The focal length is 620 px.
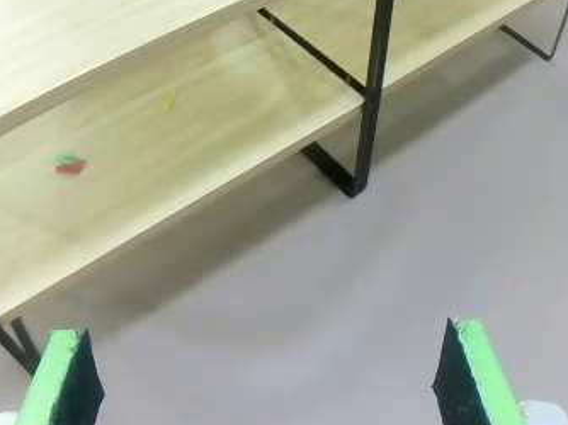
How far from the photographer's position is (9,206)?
0.52 meters

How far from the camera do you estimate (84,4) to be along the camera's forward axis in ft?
1.31

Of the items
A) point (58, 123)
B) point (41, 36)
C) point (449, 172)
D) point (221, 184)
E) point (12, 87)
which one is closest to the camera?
point (12, 87)

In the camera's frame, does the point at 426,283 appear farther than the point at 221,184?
Yes

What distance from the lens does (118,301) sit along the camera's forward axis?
25.42 inches

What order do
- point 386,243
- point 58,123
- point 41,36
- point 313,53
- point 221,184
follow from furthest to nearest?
point 386,243
point 313,53
point 58,123
point 221,184
point 41,36

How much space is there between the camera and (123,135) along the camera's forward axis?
1.867 ft

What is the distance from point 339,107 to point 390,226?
176 millimetres

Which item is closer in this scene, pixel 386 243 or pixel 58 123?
pixel 58 123

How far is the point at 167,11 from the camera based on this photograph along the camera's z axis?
39.4 centimetres

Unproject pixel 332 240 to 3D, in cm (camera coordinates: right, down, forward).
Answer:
(5.4, 3.2, 69.0)

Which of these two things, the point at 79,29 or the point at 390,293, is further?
the point at 390,293

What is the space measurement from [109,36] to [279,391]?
0.38m

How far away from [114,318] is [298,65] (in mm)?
329

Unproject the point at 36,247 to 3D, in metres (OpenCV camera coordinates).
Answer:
(-0.210, 0.031, 0.497)

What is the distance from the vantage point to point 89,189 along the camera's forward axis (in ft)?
1.75

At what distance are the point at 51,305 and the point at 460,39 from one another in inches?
21.14

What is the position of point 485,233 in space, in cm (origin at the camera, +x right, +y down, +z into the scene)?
(23.5, 2.6, 69.5)

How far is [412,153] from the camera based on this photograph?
2.497ft

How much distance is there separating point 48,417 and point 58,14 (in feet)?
1.17

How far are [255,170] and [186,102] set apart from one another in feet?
0.35

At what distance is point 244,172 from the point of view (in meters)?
0.55

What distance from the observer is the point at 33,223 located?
0.51 m
